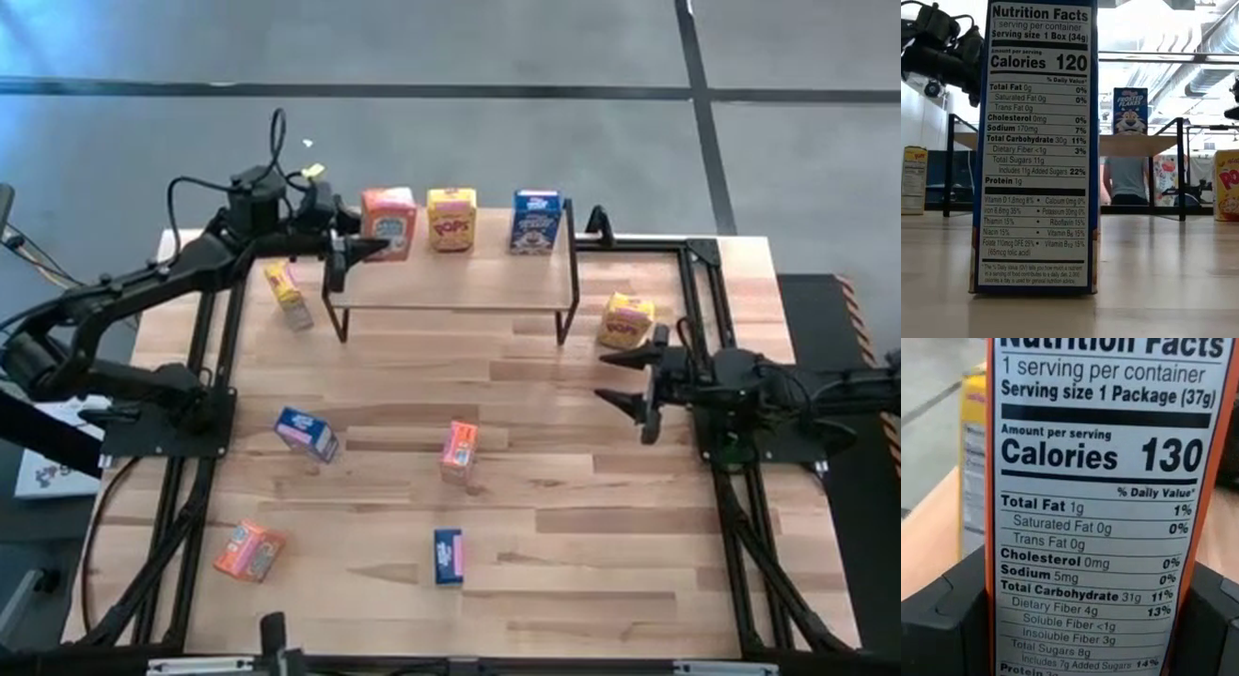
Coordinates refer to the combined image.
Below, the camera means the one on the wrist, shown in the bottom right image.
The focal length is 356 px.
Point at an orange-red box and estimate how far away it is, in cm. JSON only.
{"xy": [1101, 475], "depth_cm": 5.8}
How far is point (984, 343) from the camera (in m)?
4.746
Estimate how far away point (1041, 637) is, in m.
0.071
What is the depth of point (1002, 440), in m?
0.058
